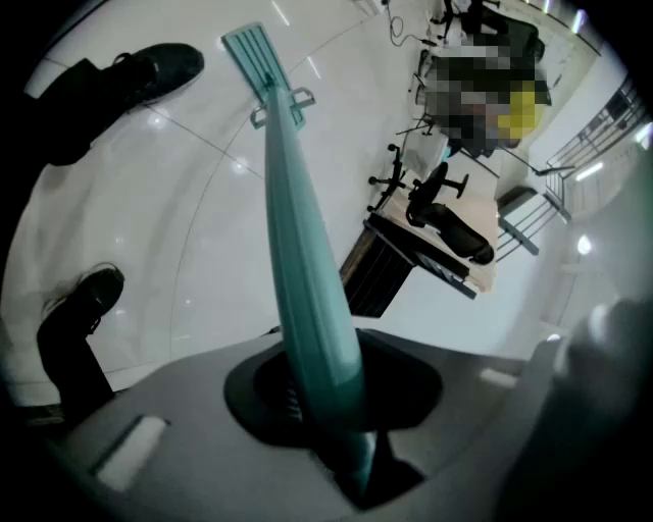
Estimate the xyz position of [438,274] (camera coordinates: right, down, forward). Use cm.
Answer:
(189.8, 28.3, 231.0)

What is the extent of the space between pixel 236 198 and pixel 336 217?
2.332 ft

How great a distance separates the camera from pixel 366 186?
1.15 m

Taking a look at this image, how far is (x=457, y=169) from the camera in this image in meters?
2.17

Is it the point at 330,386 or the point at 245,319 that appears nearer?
the point at 330,386

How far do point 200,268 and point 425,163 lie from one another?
211.3 centimetres

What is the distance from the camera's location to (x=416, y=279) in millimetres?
2589

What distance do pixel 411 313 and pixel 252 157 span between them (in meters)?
3.15

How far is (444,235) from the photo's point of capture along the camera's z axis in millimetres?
1121

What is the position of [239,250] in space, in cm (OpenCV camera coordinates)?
(-31.3, -2.9, 50.0)

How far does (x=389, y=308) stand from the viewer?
270.7cm

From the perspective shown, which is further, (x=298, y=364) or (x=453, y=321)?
(x=453, y=321)

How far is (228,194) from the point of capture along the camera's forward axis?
1.203ft

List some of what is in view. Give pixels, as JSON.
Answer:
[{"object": "handle", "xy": [305, 296]}]

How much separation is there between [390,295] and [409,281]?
0.48 metres

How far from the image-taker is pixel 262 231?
0.55 metres

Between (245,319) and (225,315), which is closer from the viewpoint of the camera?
(225,315)

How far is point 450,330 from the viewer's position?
7.607 ft
